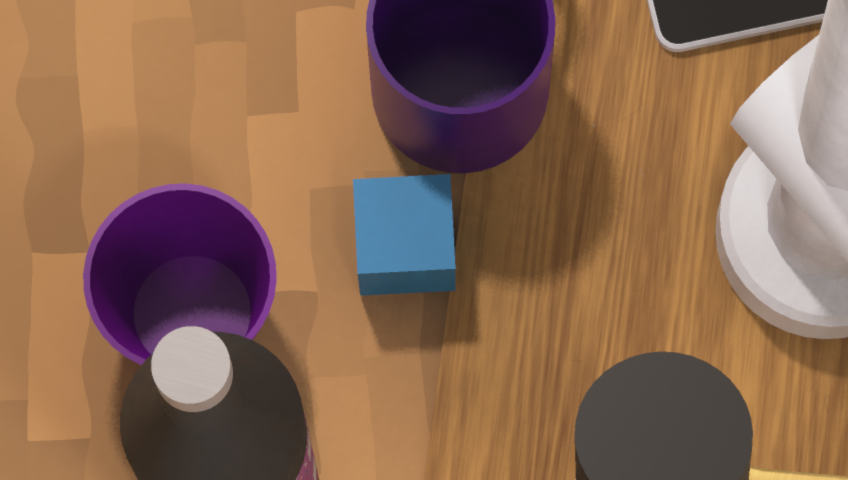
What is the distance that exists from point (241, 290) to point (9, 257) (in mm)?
112

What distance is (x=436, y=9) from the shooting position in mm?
1622

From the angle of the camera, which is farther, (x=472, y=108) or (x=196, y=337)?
(x=472, y=108)

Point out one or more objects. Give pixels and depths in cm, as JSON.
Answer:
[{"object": "bottle", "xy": [215, 412], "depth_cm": 130.7}]

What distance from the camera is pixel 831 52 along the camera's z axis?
1.257 meters

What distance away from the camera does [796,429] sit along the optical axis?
5.170ft

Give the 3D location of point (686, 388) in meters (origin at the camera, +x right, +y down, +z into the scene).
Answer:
(0.089, 0.050, 1.143)

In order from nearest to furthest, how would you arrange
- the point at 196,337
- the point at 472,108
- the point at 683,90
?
the point at 196,337
the point at 472,108
the point at 683,90

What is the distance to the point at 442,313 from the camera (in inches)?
62.72

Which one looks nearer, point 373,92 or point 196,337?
point 196,337

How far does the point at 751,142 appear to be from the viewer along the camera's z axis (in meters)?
1.435

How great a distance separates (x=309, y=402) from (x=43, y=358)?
0.418 ft

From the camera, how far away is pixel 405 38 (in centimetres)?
161.9

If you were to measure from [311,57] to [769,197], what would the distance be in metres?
0.234

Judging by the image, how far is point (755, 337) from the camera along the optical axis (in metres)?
1.587

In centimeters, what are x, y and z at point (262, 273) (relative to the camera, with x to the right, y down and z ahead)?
(-7.4, 1.5, 154.1)

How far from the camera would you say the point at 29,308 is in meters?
1.595

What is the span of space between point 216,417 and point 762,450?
13.90 inches
